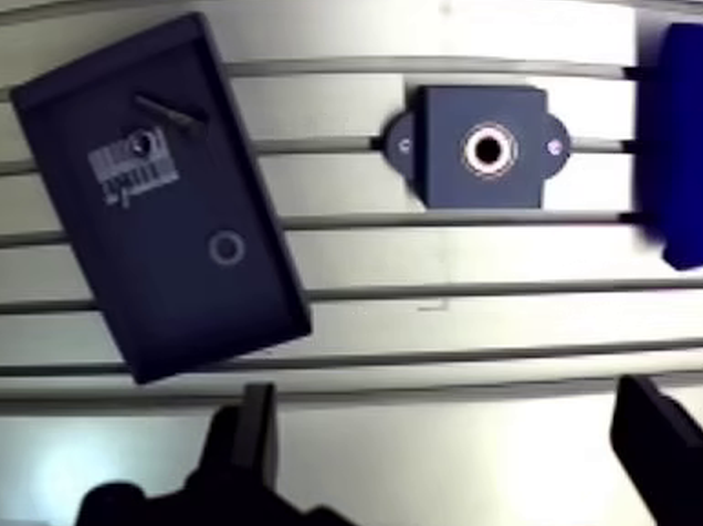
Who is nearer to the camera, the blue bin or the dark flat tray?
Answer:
the blue bin
